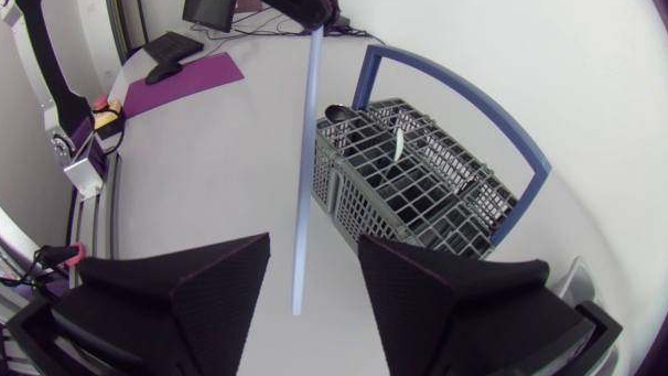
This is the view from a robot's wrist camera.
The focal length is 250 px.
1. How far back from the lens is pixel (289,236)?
Pixel (289,236) sits about 0.314 meters away.
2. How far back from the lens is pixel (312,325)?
Pixel (312,325) sits about 0.246 meters away.
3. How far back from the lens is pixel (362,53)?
Pixel (362,53) sits about 0.738 meters away.
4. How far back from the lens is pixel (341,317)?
Pixel (341,317) sits about 0.255 meters away.
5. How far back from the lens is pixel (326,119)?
Pixel (326,119) sits about 0.273 meters away.
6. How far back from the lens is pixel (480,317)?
Pixel (480,317) sits about 0.043 meters away.
